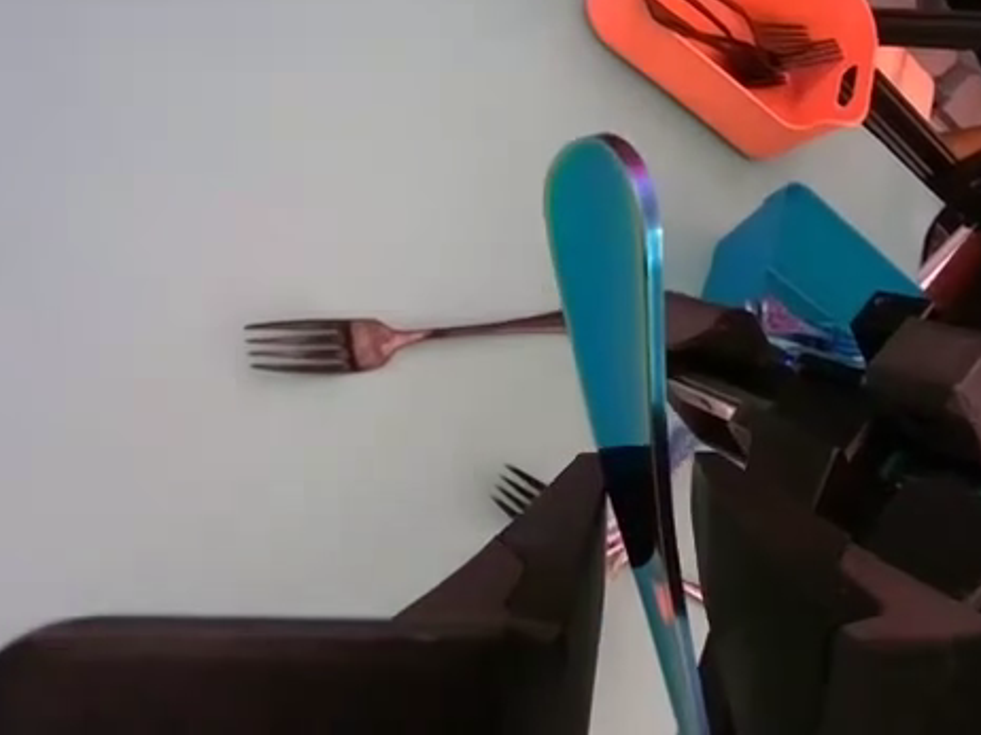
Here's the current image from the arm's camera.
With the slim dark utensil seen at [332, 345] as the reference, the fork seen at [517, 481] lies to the right in the picture.
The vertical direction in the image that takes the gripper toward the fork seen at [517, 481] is down.
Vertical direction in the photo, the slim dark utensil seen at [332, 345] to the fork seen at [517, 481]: down.
